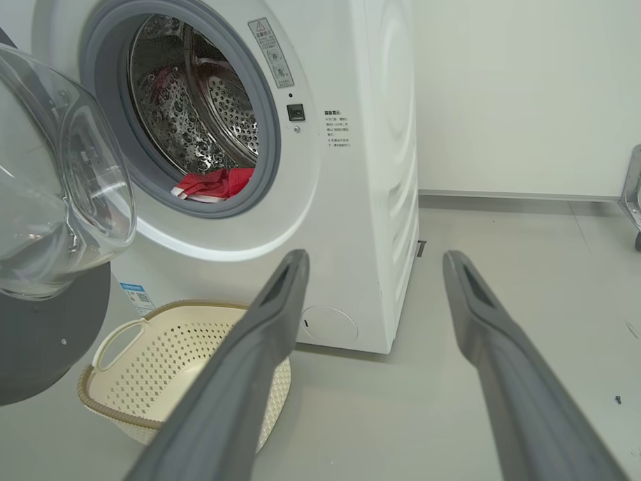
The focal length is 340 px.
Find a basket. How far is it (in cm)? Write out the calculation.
Pixel: (130, 391)
Opposite edges: (107, 417), (192, 301)
Span in the image = √((192 − 107)² + (417 − 301)²) = 144 px
Physical span ≈ 22.0 cm
Distance from the camera = focal length × physical span / span in the image = 340 × 22.0 / 144 = 51.9 cm
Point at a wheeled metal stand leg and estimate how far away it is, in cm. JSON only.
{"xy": [639, 161], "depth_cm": 81.4}
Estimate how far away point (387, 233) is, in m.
0.520
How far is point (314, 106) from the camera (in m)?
0.399
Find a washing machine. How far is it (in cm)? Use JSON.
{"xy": [282, 67], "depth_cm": 39.6}
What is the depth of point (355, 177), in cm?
43.4
